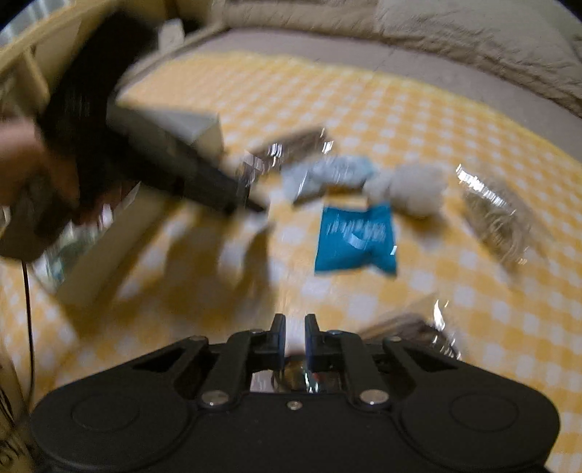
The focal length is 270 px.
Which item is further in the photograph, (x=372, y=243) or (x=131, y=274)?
(x=131, y=274)

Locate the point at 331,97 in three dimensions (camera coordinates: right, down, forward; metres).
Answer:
(0.051, -0.244, 0.375)

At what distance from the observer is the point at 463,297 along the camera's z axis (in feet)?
0.620

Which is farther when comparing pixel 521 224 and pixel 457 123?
pixel 457 123

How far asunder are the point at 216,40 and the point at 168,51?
0.166m

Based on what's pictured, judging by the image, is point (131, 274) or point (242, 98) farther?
point (242, 98)

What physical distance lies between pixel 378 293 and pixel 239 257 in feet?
0.387

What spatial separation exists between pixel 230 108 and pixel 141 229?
0.255 meters

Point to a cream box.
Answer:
[172, 125]

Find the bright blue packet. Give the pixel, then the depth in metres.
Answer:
(355, 238), 0.212 metres

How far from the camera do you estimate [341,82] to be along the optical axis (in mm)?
404

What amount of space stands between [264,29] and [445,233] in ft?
2.776

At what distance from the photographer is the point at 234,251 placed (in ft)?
0.760

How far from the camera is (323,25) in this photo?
0.564 meters

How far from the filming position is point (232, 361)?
73 millimetres

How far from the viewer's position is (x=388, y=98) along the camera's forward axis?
365 millimetres

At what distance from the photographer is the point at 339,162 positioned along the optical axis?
0.255m

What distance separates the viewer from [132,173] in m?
0.120

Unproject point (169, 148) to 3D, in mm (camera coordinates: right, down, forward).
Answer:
(-67, -54, 122)
